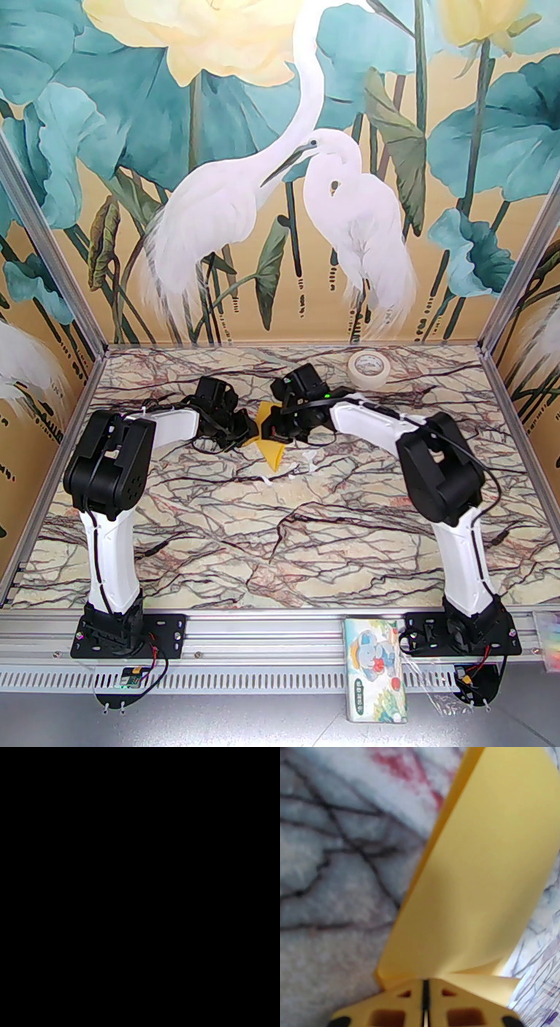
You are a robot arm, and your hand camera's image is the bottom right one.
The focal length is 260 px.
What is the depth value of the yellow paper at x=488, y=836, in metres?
About 0.092 metres
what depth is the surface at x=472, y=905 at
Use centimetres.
About 9.9 centimetres
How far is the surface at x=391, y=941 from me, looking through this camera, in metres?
About 0.078 metres
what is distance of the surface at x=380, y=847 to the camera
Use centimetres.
About 6.4 centimetres
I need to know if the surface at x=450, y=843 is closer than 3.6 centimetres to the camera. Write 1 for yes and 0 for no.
0
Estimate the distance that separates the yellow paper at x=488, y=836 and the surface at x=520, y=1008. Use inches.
About 9.1 inches
